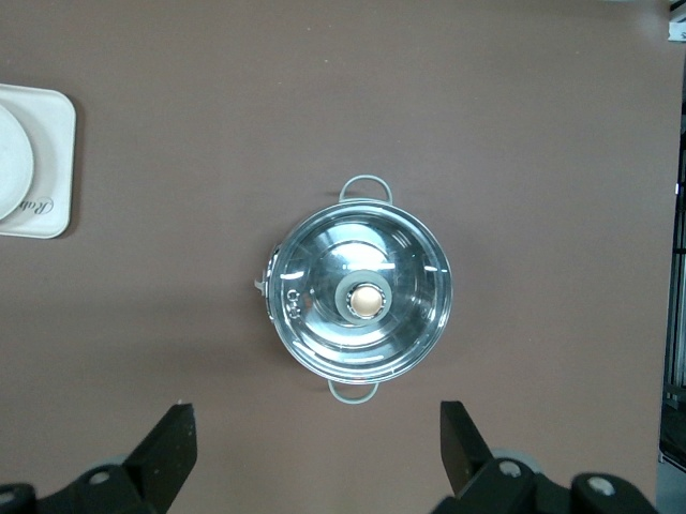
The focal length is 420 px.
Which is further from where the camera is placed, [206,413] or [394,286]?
[206,413]

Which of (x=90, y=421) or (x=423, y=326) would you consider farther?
(x=90, y=421)

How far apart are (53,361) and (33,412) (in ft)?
0.291

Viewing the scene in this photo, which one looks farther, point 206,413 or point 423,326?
point 206,413

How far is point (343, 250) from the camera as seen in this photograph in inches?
25.27

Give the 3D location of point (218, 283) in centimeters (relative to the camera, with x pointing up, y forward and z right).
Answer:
(-3.9, 66.3, -20.4)

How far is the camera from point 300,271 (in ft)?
1.940

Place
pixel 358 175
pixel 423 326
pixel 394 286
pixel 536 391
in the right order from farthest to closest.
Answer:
pixel 536 391 > pixel 358 175 > pixel 394 286 > pixel 423 326

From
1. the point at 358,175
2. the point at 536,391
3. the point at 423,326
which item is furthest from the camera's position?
the point at 536,391

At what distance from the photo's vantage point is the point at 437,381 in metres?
0.702

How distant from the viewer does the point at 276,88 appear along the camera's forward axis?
2.134 feet

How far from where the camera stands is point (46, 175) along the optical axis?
24.66 inches

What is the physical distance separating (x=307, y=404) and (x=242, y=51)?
57.5 centimetres

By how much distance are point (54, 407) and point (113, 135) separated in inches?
17.36

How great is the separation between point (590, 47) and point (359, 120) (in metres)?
0.409

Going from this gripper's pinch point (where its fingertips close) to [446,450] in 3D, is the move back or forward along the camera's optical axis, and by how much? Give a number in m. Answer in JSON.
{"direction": "back", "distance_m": 0.023}

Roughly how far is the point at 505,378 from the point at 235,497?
1.636ft

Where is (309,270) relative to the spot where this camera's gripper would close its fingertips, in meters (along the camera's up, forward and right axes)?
(0.043, 0.447, -0.043)

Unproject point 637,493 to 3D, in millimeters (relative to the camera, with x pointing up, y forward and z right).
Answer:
(-54, 94, 67)

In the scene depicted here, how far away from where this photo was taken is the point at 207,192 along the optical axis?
2.142 ft

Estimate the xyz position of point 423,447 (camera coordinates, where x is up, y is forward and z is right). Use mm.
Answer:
(-323, 708, 134)

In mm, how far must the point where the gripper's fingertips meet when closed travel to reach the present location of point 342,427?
576

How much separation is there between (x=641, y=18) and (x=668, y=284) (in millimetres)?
455

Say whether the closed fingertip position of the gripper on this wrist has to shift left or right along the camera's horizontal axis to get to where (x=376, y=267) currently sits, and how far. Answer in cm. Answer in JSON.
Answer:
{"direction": "right", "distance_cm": 5.9}

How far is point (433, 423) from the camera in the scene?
27.80 inches

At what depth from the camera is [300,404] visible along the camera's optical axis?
68.6cm

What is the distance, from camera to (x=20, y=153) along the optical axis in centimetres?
62.1
